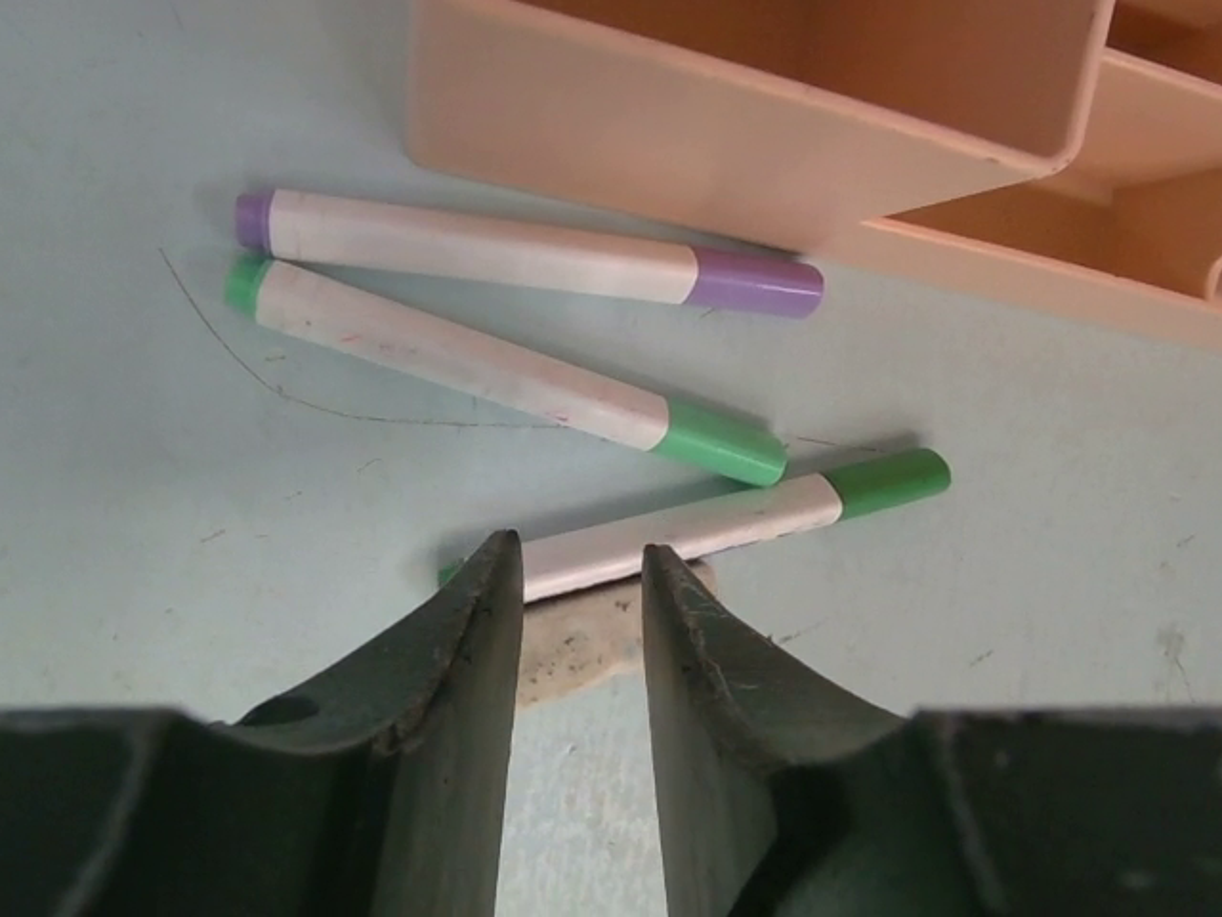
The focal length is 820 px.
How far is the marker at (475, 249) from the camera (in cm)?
16.8
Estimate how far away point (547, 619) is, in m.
0.177
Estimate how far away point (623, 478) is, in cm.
18.8
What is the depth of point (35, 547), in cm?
16.2
